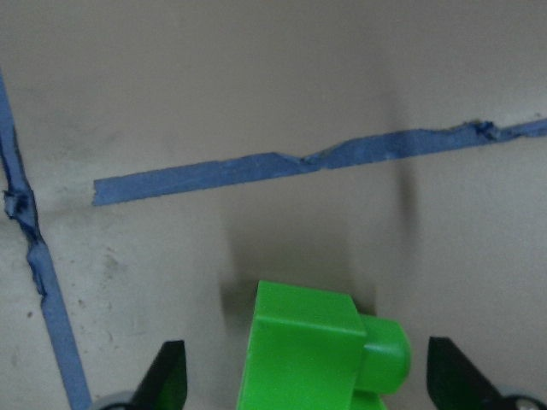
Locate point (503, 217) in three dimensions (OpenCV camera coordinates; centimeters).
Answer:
(9.1, 0.5, 15.8)

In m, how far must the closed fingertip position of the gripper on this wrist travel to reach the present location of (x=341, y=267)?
0.036

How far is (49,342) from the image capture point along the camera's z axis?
0.170 meters

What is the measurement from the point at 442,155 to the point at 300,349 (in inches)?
3.55

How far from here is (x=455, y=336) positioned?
168mm

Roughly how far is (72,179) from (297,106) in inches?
3.63

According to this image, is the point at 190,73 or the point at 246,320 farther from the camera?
the point at 246,320

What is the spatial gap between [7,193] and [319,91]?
128mm

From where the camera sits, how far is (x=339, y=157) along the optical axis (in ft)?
0.503

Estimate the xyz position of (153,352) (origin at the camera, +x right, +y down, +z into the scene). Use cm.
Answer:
(-5.2, 6.3, 17.1)

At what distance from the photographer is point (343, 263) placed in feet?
0.532

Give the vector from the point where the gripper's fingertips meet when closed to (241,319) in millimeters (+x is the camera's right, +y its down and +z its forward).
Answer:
(-26, -9, 7)

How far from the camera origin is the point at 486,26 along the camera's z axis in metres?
0.144

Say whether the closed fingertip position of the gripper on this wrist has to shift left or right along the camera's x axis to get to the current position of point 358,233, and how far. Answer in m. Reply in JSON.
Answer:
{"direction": "right", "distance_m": 0.022}

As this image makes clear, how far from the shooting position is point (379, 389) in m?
0.145

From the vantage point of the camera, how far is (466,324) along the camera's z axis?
6.59 inches

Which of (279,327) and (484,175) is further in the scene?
(484,175)

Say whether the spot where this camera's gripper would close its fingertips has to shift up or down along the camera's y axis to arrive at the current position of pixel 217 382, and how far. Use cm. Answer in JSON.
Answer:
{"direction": "down", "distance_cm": 2.0}

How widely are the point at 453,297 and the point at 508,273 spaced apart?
0.080ft

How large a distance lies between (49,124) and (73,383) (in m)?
0.112

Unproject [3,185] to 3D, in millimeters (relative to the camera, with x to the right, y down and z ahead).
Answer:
(-107, -8, 156)

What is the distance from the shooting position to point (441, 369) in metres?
0.133

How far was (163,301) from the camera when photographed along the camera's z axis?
16.6 cm

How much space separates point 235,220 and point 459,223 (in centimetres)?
8.9

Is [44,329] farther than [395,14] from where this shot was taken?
Yes
